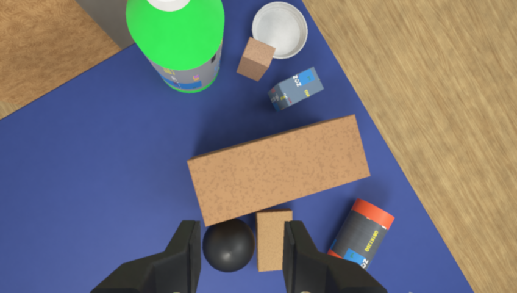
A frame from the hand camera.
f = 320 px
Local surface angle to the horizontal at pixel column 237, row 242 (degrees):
25
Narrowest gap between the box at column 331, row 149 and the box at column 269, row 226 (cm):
1.8
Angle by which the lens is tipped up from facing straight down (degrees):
8
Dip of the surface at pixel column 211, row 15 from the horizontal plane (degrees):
61
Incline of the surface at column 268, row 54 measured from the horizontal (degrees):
0
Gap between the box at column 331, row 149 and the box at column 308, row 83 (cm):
2.4
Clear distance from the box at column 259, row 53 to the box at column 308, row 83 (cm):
1.7
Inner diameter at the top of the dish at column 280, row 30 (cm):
6.2
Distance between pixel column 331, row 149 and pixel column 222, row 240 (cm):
14.0
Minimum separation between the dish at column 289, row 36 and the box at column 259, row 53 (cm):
1.0
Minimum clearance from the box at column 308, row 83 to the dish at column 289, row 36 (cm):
2.5
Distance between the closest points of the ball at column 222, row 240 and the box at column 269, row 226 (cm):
0.8
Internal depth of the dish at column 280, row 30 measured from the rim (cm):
0.9
